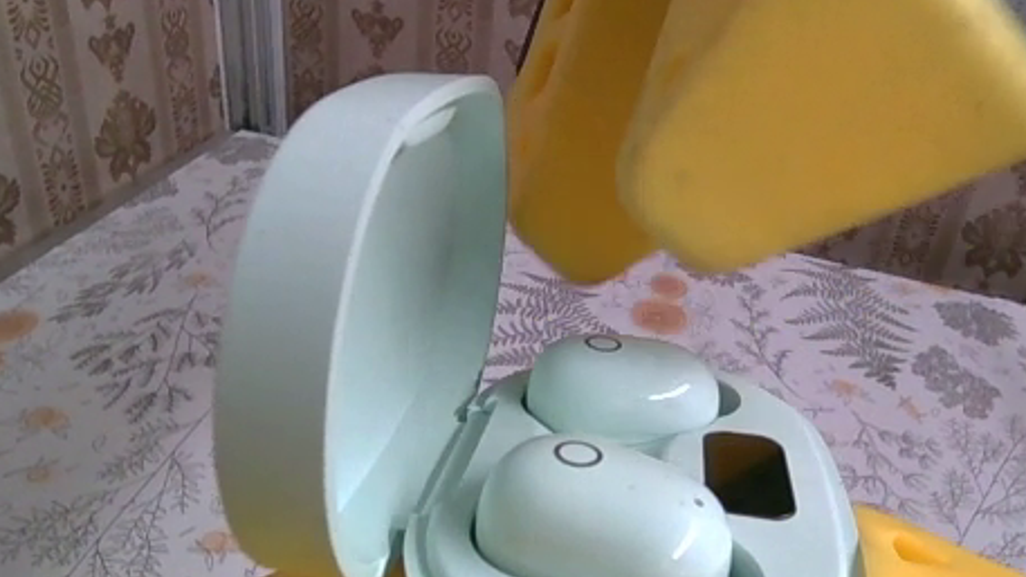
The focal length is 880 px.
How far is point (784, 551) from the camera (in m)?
0.07
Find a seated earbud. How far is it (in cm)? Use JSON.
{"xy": [593, 519], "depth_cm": 6.6}
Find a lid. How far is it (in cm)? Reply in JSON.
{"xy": [315, 313], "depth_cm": 5.6}
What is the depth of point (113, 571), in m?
0.38
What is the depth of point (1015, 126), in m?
0.07
